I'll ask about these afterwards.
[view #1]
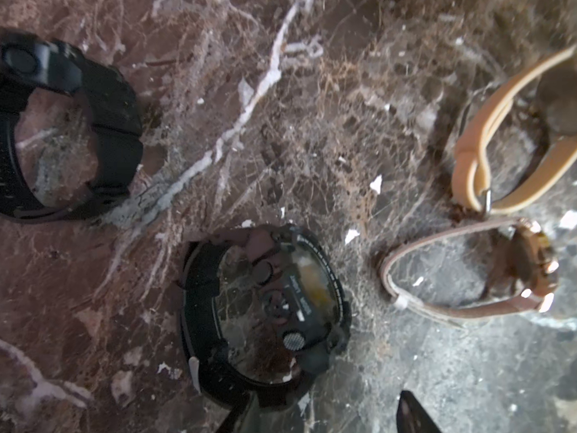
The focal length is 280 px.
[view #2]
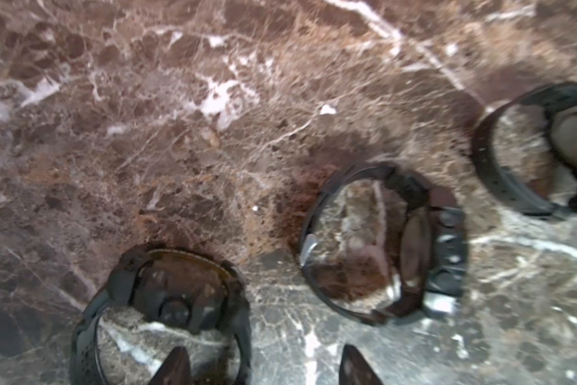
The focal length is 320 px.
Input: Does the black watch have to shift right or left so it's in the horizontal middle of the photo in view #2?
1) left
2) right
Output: 1)
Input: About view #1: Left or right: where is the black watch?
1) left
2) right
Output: 1)
